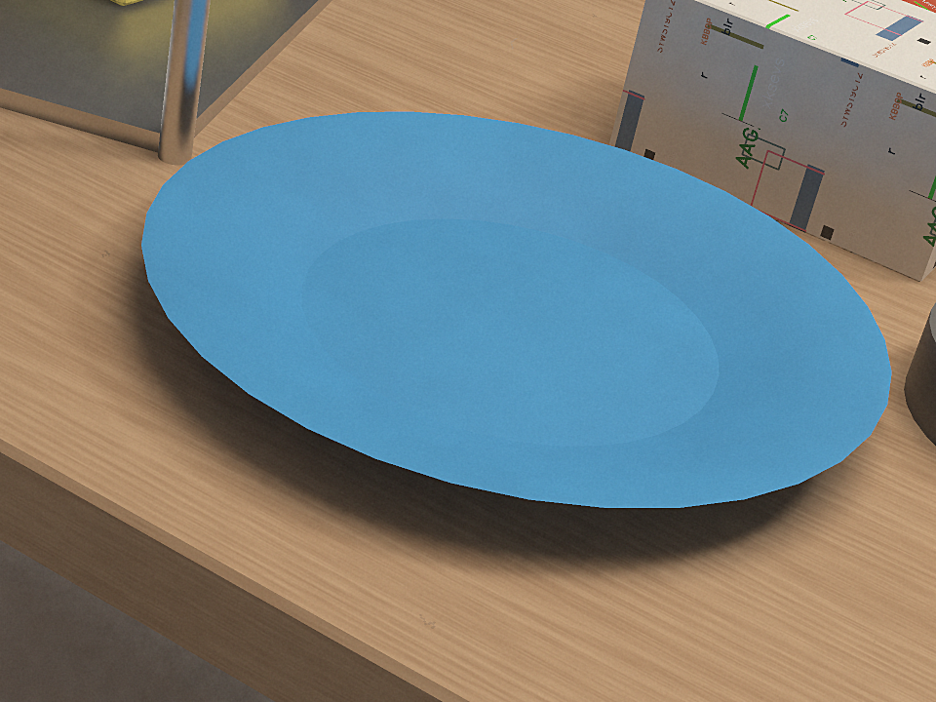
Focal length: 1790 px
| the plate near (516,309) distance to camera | 52.4 centimetres |
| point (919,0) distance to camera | 82.7 centimetres |
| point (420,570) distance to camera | 41.8 centimetres |
